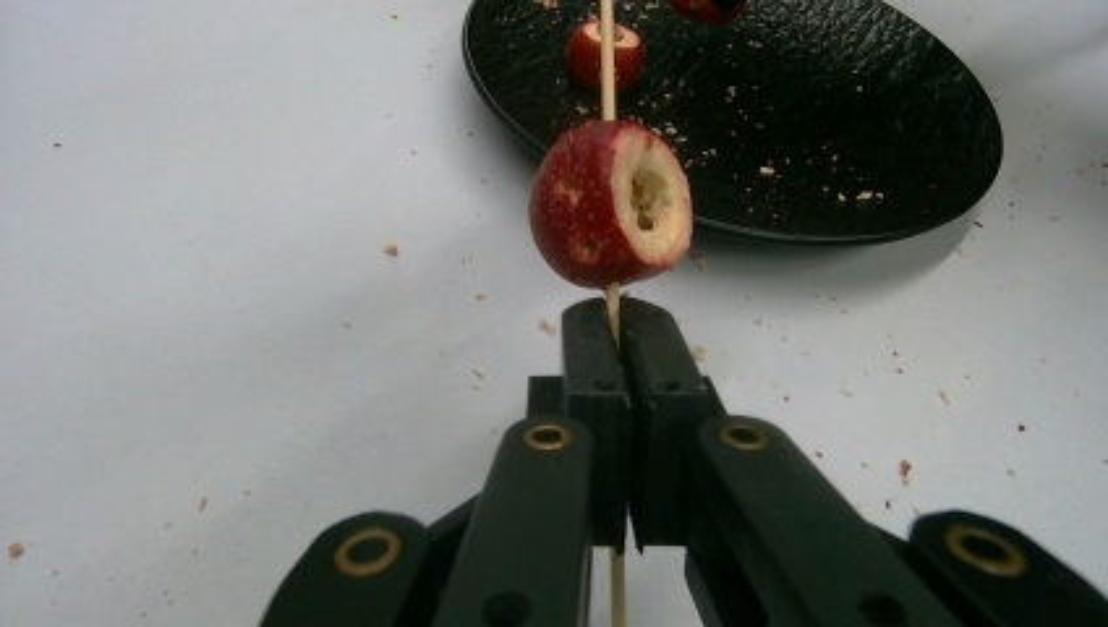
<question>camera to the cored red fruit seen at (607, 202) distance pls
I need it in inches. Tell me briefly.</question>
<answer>The cored red fruit seen at (607, 202) lies at roughly 3.1in from the camera.</answer>
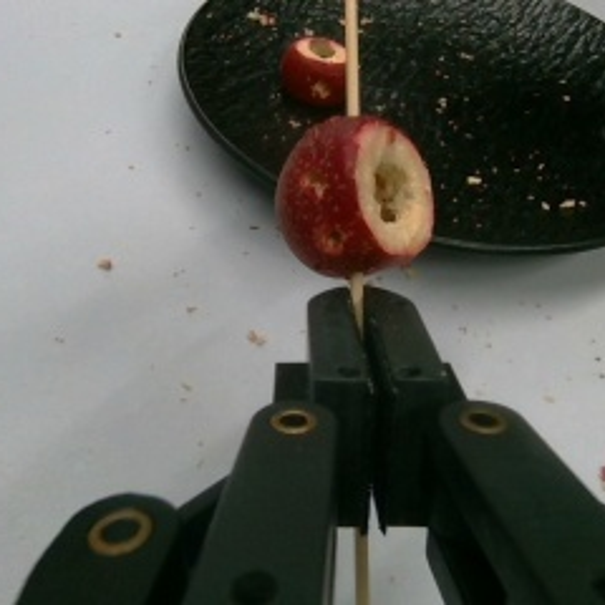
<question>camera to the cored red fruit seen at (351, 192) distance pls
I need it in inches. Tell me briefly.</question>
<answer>The cored red fruit seen at (351, 192) lies at roughly 3.1in from the camera.</answer>
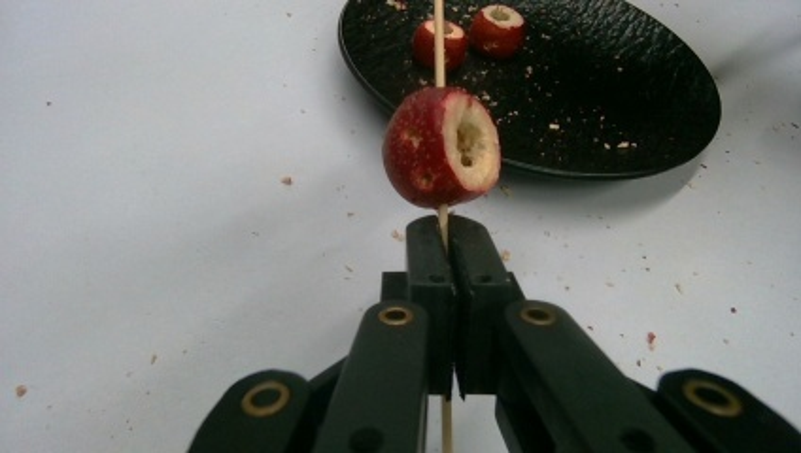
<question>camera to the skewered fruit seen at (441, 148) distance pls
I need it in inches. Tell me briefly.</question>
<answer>The skewered fruit seen at (441, 148) lies at roughly 3.1in from the camera.</answer>
